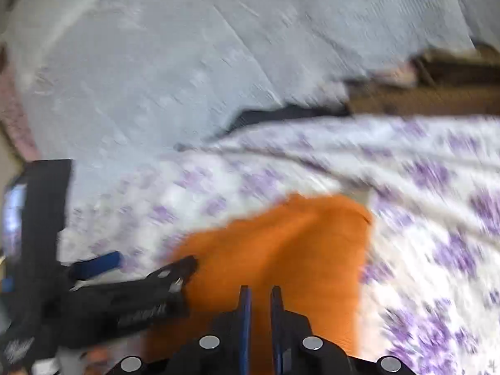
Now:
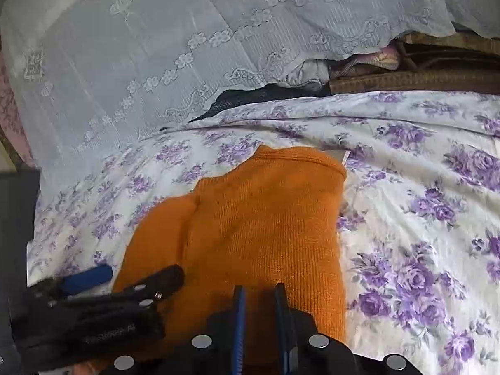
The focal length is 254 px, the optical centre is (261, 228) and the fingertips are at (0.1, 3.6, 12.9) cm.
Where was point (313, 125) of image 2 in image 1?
[338, 158]
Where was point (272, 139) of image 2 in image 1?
[297, 172]
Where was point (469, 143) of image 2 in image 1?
[491, 182]
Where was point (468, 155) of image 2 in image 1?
[490, 197]
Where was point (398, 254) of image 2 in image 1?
[422, 310]
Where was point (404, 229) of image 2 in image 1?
[429, 282]
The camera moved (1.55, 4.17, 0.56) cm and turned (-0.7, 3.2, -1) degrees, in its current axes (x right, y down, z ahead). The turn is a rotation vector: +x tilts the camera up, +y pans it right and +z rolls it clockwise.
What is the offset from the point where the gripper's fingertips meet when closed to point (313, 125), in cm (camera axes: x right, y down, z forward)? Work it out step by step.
Same point in image 1: (338, 158)
Lens distortion: too large to triangulate
Depth by eye ≈ 30.0 cm
Right of the camera ≈ 6.7 cm
Down from the camera ≈ -13.2 cm
Offset = (right, down, depth) - fingertips = (6.7, -13.2, 30.0) - (0.1, 3.6, 12.9) = (6.6, -16.8, 17.1) cm
Between the fingers? no
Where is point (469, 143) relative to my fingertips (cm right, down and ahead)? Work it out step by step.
Same point in image 1: (491, 182)
Lens distortion: too large to triangulate
Depth by eye ≈ 17.7 cm
Right of the camera ≈ 20.6 cm
Down from the camera ≈ -8.4 cm
Offset = (right, down, depth) - fingertips = (20.6, -8.4, 17.7) - (0.1, 3.6, 12.9) = (20.5, -12.0, 4.8) cm
Between the fingers? no
